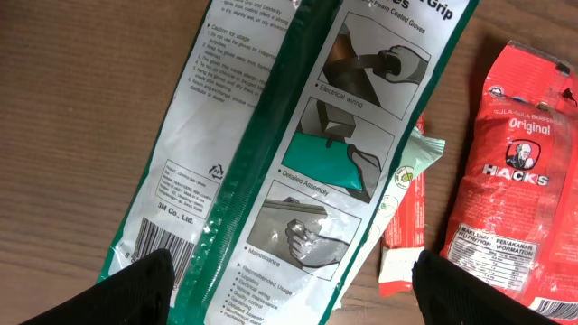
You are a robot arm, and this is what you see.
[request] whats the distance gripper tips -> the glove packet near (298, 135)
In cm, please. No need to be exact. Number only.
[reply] 7
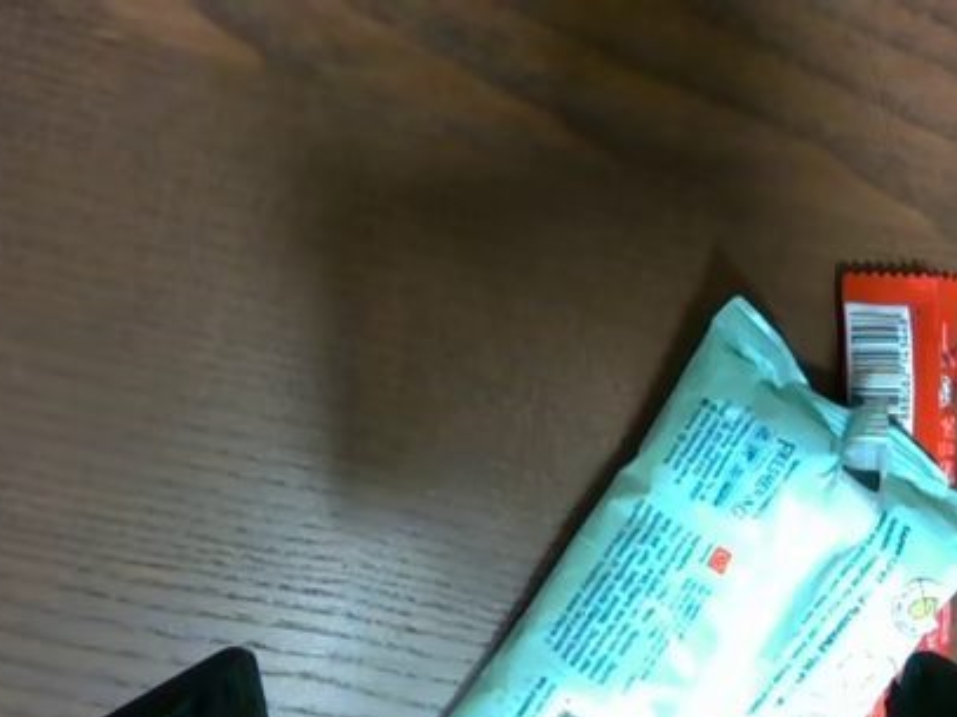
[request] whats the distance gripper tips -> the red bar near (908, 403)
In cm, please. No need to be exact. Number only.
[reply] 12
